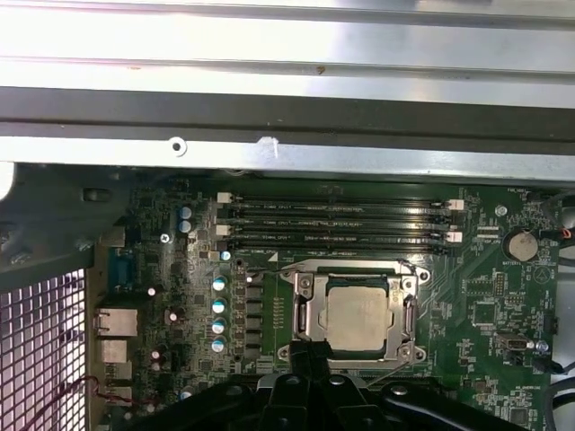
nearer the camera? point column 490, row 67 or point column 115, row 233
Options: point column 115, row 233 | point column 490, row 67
point column 115, row 233
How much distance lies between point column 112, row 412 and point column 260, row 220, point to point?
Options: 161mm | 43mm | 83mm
161mm
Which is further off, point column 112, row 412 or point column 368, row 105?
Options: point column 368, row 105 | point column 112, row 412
point column 112, row 412
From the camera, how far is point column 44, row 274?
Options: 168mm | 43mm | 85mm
168mm
